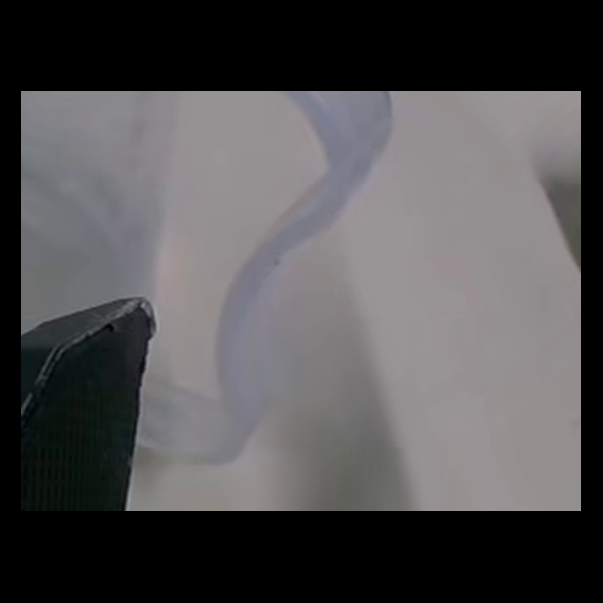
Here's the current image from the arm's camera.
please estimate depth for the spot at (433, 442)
6.7 inches
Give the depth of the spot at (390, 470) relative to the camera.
6.4 inches
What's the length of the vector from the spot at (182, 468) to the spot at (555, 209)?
5.4 inches
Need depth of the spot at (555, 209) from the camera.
9.2 inches
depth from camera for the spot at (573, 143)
10.3 inches
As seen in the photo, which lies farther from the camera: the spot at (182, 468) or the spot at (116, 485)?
The spot at (182, 468)
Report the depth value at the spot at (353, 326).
7.3 inches
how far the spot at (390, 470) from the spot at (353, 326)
1.4 inches
